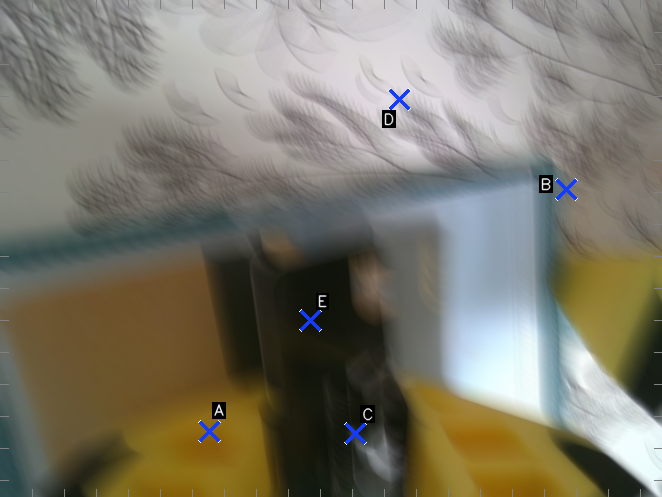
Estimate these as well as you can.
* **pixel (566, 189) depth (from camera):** 5 in.
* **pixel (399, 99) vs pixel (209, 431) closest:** Pixel (209, 431).
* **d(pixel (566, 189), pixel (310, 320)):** 4 in.
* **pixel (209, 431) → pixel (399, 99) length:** 3 in.
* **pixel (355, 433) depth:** 3 in.
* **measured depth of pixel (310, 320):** 3 in.
